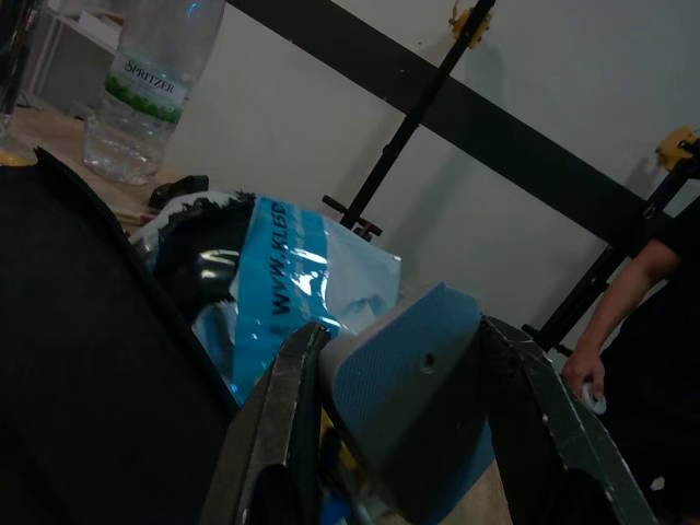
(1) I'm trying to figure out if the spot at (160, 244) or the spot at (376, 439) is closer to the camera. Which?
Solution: the spot at (376, 439)
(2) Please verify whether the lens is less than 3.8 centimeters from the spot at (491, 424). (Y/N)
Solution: N
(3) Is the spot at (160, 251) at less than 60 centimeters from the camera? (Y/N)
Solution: Y
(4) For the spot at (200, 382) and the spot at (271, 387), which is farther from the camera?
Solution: the spot at (200, 382)
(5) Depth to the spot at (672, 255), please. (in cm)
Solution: about 107.9 centimeters
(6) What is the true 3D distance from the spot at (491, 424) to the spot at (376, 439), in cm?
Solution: about 2.5 centimeters
